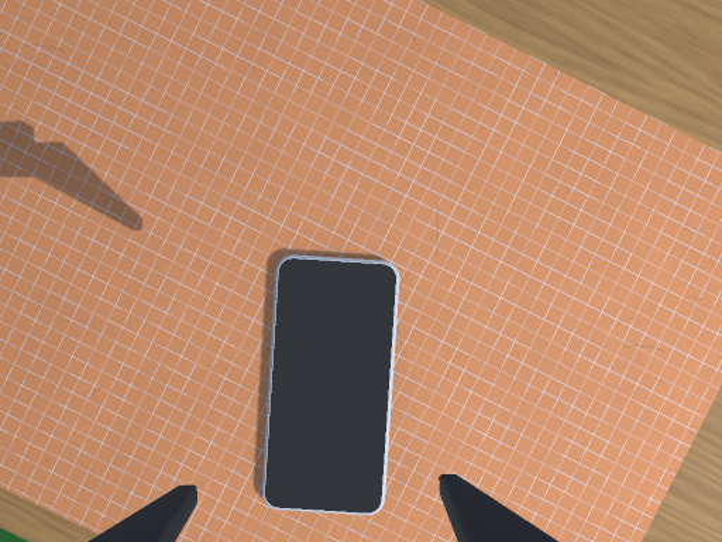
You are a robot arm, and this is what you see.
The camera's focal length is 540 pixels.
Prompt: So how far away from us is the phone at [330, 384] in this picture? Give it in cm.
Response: ~29.8cm

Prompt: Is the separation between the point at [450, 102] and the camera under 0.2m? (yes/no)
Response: No

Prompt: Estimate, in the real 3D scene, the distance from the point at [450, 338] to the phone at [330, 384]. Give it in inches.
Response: ~2.8in

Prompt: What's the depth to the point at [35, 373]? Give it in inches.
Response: ~12.0in

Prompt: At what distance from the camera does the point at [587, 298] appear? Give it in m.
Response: ~0.305m

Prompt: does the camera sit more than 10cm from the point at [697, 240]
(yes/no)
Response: Yes

